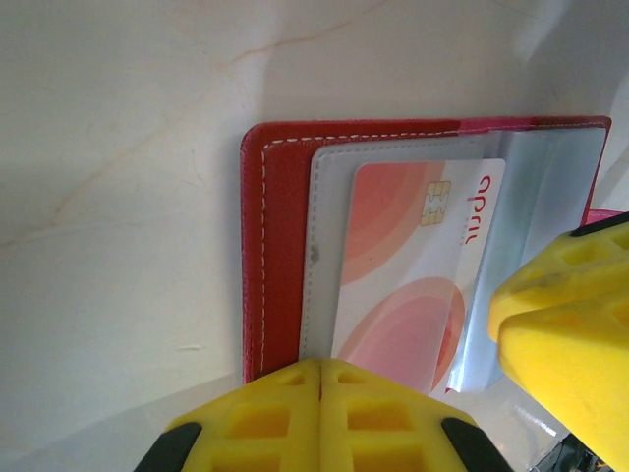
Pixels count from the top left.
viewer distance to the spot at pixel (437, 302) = 11 cm
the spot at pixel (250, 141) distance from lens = 7 cm
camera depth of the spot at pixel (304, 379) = 8 cm
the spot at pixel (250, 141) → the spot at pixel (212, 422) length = 5 cm
